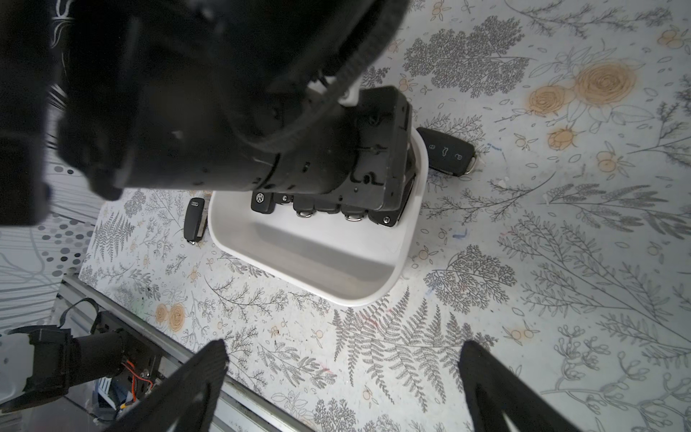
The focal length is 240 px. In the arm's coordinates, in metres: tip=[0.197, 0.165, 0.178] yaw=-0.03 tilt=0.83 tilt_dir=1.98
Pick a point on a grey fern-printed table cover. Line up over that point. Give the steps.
Grey fern-printed table cover: pixel (548, 269)
Going straight down, the gripper lands at: (412, 314)
Gap right in the image ≈ 0.114 m
Gap up in the image ≈ 0.039 m
Image right, in the arm's axes = (cos(yaw), sin(yaw)) = (cos(-0.03), sin(-0.03)) = (1.000, -0.030)
Image up, in the arm's axes = (-sin(yaw), cos(yaw)) = (0.030, 1.000)
Move = gap right * image right + gap up * image up = 0.114 * (1.000, -0.030) + 0.039 * (0.030, 1.000) = (0.115, 0.036) m
New position = tip + move = (0.197, 0.165) + (0.115, 0.036) = (0.312, 0.201) m
Length of the move = sqrt(0.115^2 + 0.036^2) = 0.121 m
Lined up to begin with (within 0.02 m)? 0.121 >= 0.02, so no
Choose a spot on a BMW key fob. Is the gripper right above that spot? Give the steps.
BMW key fob: pixel (198, 207)
Going straight down, the gripper lands at: (412, 314)
Gap right in the image ≈ -0.315 m
Gap up in the image ≈ 0.133 m
Image right, in the arm's axes = (cos(yaw), sin(yaw)) = (cos(-0.03), sin(-0.03)) = (1.000, -0.030)
Image up, in the arm's axes = (-sin(yaw), cos(yaw)) = (0.030, 1.000)
Move = gap right * image right + gap up * image up = -0.315 * (1.000, -0.030) + 0.133 * (0.030, 1.000) = (-0.311, 0.142) m
New position = tip + move = (0.197, 0.165) + (-0.311, 0.142) = (-0.114, 0.307) m
Length of the move = sqrt((-0.311)^2 + 0.142^2) = 0.342 m
Lined up (within 0.02 m)? 0.342 >= 0.02, so no
